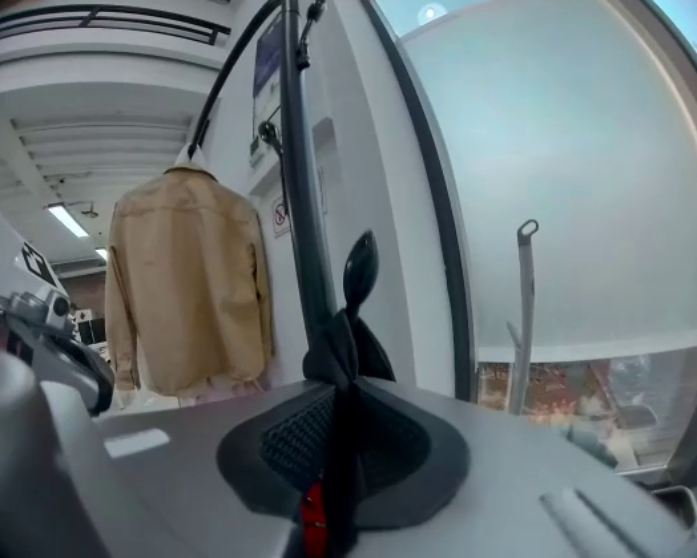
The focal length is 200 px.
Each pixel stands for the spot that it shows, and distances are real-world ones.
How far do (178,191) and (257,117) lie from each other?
1.244 feet

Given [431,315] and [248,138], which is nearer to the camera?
[431,315]

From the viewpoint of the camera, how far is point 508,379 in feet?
1.878

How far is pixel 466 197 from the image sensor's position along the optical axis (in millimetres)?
528

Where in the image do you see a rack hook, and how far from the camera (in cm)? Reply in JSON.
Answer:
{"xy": [359, 267], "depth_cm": 11.4}

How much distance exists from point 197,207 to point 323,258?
69.1 centimetres

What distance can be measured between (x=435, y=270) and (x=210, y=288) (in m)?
0.643

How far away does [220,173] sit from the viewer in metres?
0.926

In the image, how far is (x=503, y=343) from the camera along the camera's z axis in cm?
49.9

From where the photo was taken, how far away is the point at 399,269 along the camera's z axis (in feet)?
1.063

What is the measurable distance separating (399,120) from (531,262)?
0.430 meters

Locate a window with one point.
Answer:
(572, 207)

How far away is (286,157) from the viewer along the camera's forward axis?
131mm

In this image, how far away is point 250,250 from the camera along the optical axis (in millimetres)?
644

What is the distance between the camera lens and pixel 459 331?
1.617ft

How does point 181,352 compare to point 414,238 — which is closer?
point 414,238

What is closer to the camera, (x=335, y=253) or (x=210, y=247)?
(x=335, y=253)

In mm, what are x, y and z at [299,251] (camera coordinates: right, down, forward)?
(-32, -18, 129)

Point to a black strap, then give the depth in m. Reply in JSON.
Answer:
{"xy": [339, 355], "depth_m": 0.105}

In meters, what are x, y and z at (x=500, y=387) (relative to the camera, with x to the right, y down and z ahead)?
(0.569, 0.409, 0.588)
